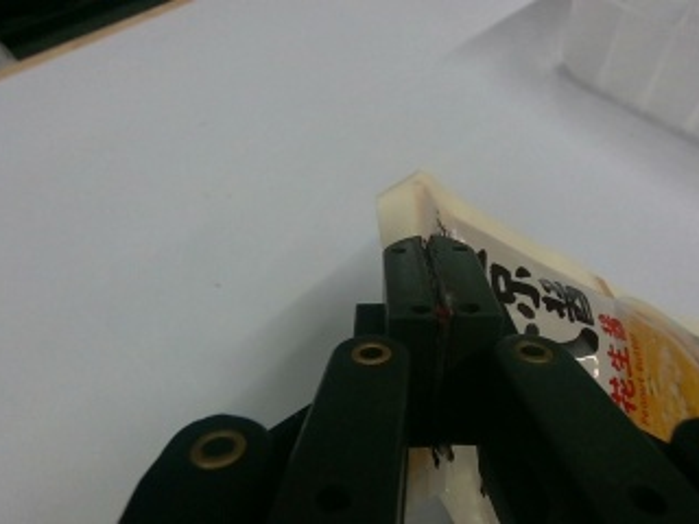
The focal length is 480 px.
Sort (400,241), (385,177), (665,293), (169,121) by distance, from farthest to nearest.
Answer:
(169,121) > (385,177) > (665,293) > (400,241)

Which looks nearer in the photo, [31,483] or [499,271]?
[499,271]

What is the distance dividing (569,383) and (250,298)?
14.4 centimetres

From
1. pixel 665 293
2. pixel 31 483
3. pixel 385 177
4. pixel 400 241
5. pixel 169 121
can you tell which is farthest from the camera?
pixel 169 121

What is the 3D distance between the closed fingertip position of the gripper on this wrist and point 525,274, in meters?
0.030

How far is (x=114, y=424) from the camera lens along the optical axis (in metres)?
0.164

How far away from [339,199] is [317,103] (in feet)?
0.230

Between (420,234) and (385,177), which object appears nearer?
(420,234)

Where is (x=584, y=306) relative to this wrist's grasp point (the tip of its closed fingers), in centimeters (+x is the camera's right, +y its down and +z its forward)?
(4.2, 0.4, 0.2)

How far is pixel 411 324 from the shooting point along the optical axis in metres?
0.077

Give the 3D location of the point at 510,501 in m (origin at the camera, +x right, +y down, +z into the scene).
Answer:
(0.024, 0.035, 0.068)

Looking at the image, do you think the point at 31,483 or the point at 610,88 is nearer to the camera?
the point at 31,483

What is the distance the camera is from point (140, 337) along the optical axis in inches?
7.18

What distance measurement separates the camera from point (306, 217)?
212 millimetres

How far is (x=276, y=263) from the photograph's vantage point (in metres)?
0.199

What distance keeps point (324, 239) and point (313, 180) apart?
0.115 feet

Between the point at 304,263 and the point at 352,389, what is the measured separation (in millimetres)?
136

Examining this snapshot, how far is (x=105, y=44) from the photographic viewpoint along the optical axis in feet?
0.971

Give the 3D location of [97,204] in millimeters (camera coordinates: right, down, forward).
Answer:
(-114, -26, 222)

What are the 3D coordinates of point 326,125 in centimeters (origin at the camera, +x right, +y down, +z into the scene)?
(-1.1, -7.0, 24.6)

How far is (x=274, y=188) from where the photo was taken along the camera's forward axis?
222 millimetres

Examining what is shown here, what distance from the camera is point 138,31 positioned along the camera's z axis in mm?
303

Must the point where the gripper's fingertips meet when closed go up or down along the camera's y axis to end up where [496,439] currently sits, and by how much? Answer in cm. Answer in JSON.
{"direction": "down", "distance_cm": 2.0}

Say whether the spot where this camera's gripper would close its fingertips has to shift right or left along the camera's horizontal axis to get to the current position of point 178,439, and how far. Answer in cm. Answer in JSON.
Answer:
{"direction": "left", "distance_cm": 3.8}

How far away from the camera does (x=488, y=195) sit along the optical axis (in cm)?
21.5

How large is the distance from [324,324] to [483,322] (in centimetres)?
11.1

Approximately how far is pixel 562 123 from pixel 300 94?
14.1 cm
